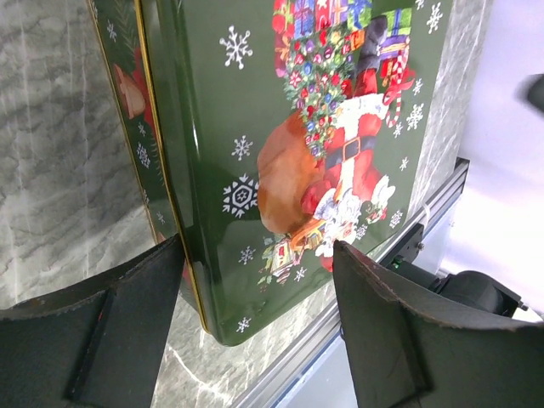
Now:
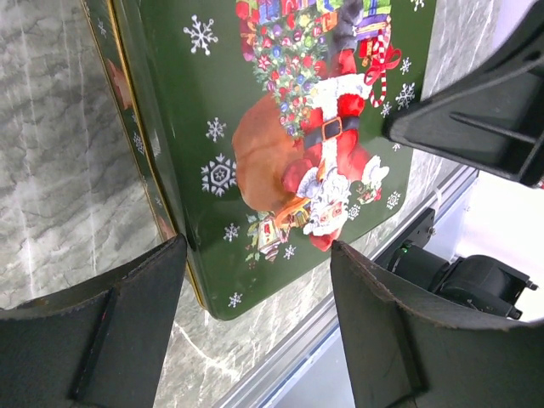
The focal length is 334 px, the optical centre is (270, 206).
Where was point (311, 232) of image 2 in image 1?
[322, 253]
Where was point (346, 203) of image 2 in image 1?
[356, 223]
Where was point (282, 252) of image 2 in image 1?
[293, 274]
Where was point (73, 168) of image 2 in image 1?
[69, 181]
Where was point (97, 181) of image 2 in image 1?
[94, 195]
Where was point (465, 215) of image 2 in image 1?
[450, 230]
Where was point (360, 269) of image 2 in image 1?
on the gripper
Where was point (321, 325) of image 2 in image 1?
[314, 343]
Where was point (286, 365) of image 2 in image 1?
[278, 386]
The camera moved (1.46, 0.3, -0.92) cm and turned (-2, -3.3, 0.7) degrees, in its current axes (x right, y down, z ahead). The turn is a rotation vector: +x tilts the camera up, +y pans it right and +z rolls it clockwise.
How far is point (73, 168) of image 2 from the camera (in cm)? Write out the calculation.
In image 1: (69, 181)
Lens distortion: small
With the camera's turn undone = (69, 181) rotated by (2, 3.3, -0.7) degrees = (93, 173)
Disparity in x = 93 - 73 = 20 px
Pixels from centre = 93 - 270 = -177 px
Depth = (focal length · move right - pixels from centre · move ahead) / disparity = (334 · 1.46 - (-177) · (-0.92)) / 20 = (487.64 - 162.84) / 20 = 324.8 / 20 = 16.2 cm
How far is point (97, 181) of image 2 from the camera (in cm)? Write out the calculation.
In image 1: (94, 195)
Lens distortion: small
With the camera's turn undone = (94, 195) rotated by (2, 3.3, -0.7) degrees = (117, 186)
Disparity in x = 117 - 97 = 20 px
Pixels from centre = 117 - 270 = -153 px
Depth = (focal length · move right - pixels from centre · move ahead) / disparity = (334 · 1.46 - (-153) · (-0.92)) / 20 = (487.64 - 140.76) / 20 = 346.88 / 20 = 17.3 cm
